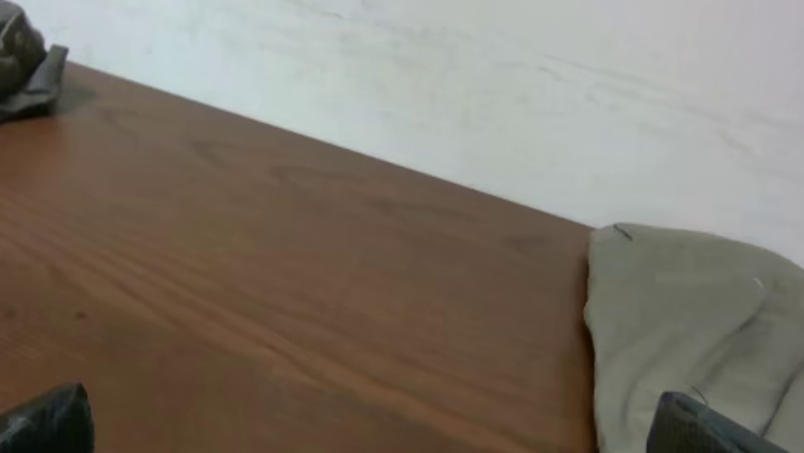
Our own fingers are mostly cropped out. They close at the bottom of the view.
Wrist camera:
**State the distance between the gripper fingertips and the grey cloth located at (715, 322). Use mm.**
390

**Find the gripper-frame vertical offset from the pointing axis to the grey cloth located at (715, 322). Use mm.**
down by 155

